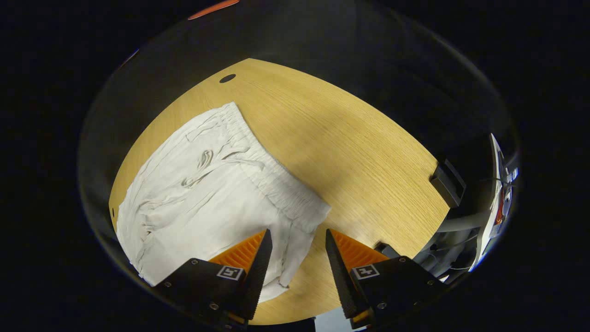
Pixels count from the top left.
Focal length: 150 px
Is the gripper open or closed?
It is open.
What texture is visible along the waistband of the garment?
Gathered, ribbed fabric.
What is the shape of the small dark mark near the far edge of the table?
The small dark mark is oval in shape.
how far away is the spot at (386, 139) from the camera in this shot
21.2 cm
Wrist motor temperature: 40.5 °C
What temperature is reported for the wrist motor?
40.5 °C
